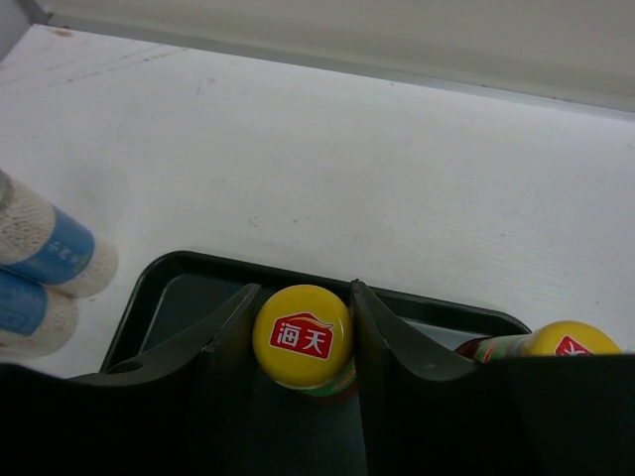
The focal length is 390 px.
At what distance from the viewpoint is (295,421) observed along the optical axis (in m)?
0.310

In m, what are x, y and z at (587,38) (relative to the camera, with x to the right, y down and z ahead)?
(0.257, -0.195, 0.369)

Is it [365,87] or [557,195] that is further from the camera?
[365,87]

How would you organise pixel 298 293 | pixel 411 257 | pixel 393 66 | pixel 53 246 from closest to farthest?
pixel 298 293
pixel 53 246
pixel 411 257
pixel 393 66

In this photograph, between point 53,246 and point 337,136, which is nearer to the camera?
point 53,246

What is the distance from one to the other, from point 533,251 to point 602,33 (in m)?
0.216

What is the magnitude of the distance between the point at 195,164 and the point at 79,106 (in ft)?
0.611

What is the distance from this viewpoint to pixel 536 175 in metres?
0.383

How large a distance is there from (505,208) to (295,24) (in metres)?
0.325

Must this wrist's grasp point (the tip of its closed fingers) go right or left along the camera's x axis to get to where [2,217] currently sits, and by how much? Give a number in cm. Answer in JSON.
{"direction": "left", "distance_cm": 20.7}

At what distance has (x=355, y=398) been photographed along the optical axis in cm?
31.4

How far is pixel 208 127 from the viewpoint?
44.0cm

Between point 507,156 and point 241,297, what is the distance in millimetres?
359

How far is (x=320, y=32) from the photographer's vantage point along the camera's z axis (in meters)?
0.467

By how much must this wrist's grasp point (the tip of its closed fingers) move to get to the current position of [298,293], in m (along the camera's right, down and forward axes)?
(-0.002, -0.003, -0.024)

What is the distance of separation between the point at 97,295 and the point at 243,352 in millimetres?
321

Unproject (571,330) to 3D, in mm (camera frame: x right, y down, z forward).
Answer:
(92, 33, 141)

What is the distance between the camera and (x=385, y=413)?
2.90 inches

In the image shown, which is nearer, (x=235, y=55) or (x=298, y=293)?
(x=298, y=293)

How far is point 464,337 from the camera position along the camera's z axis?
1.067 feet

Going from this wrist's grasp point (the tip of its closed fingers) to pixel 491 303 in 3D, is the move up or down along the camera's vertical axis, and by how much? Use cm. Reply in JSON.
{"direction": "down", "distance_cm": 3.5}

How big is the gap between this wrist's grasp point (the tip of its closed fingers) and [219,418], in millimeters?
68

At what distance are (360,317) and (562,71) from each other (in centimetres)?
43.1

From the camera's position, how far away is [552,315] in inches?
12.88

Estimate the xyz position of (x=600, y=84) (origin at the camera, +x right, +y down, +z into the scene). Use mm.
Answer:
(298, -166, 408)

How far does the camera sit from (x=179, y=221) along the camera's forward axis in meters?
0.394

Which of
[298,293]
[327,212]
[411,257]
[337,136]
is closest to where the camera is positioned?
[298,293]
